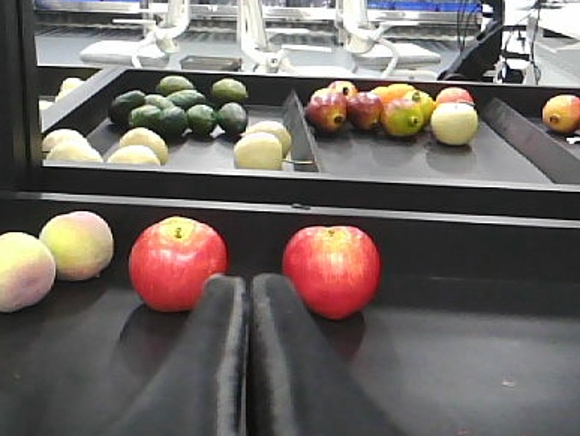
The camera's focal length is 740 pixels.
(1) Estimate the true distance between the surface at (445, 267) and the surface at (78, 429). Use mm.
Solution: Just about 448mm.
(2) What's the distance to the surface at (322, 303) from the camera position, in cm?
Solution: The surface at (322, 303) sits about 73cm away.
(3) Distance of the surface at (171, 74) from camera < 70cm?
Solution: No.
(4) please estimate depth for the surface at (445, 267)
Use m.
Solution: Roughly 0.85m from the viewpoint.
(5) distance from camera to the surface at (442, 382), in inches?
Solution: Around 26in.
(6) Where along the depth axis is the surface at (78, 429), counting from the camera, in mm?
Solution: It's 577mm away.
